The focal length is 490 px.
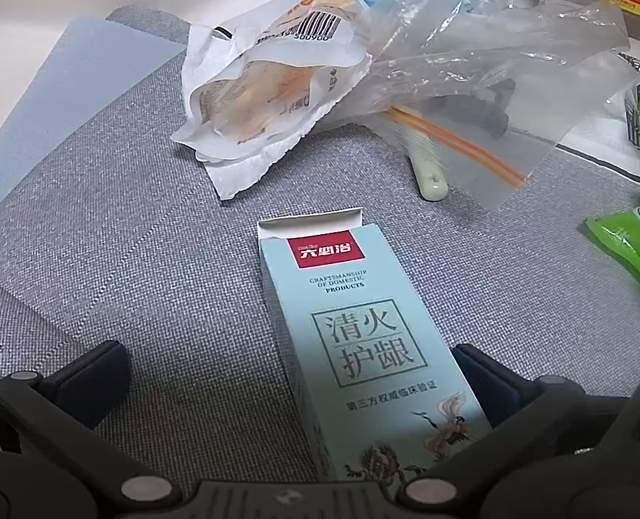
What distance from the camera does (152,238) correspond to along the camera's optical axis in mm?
179

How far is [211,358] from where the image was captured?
0.152 meters

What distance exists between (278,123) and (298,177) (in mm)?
29

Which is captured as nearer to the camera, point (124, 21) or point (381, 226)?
point (381, 226)

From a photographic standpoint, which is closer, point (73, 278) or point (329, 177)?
point (73, 278)

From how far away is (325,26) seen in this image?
0.592 feet

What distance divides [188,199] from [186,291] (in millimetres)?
47

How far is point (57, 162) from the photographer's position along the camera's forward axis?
20.0 centimetres

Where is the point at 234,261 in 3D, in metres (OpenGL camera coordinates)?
(-0.031, -0.001, -0.176)

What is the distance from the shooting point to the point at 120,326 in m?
0.152

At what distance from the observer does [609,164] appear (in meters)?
0.227

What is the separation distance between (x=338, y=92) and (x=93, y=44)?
0.188m

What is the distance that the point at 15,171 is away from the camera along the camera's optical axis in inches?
7.80

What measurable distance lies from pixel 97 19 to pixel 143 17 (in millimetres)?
33

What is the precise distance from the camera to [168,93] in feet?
0.779

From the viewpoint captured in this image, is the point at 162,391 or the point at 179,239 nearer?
the point at 162,391

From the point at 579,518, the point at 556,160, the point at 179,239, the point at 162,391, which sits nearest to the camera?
the point at 579,518

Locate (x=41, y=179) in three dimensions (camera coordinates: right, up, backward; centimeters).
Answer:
(-12.6, 3.5, -19.2)

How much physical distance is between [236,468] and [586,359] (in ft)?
0.422

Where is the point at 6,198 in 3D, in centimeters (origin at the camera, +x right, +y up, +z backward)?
(-14.1, 2.6, -18.5)

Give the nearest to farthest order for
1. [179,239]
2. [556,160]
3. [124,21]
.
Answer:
[179,239], [556,160], [124,21]

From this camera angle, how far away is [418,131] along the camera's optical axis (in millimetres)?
229

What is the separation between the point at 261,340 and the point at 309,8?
0.144 m
